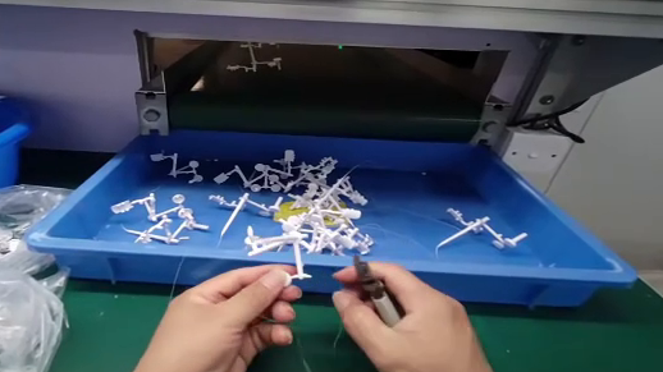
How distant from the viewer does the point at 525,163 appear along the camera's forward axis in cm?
67.9

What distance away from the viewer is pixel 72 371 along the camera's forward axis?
32.5 centimetres

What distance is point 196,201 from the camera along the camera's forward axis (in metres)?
0.550

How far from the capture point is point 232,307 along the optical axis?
0.278 m

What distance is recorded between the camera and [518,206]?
23.69 inches

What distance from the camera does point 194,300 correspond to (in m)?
0.291

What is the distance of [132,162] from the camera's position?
1.811 feet

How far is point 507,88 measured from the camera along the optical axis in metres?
0.664

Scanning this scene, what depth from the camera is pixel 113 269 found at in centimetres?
38.2

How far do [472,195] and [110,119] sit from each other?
0.597 meters

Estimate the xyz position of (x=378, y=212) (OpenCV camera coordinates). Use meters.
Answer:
(0.065, 0.050, 0.614)

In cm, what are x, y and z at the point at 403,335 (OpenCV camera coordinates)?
(4.3, 12.5, 28.2)

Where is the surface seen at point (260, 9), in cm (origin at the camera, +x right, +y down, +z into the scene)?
(-7.4, -24.6, 39.8)
